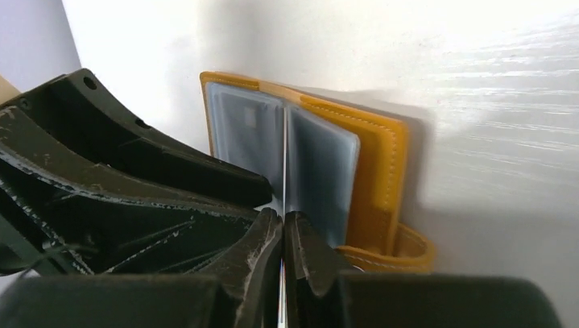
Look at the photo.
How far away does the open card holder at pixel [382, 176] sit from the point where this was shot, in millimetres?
approx. 135 millimetres
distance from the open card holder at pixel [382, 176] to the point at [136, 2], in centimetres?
approx. 28.9 centimetres
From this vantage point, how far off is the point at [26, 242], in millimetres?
approx. 142 millimetres
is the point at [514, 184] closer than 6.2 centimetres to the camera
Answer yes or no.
no
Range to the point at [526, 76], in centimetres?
approx. 9.5 centimetres
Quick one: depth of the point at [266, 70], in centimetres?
approx. 18.8 centimetres
